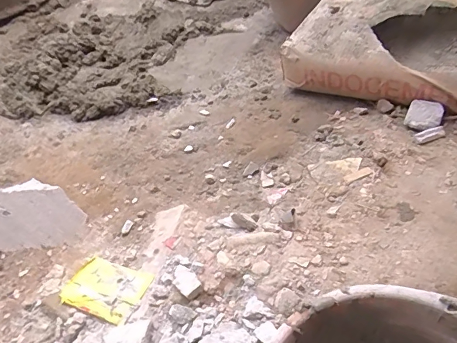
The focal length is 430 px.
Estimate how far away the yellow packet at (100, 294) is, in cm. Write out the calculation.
Edges: (72, 276), (138, 304)
Physical span ≈ 13.0 cm
Span in pixels = √((138 − 72)² + (304 − 276)²) = 72 px
Depth = focal length × physical span / span in pixels = 430 × 13.0 / 72 = 77.6 cm
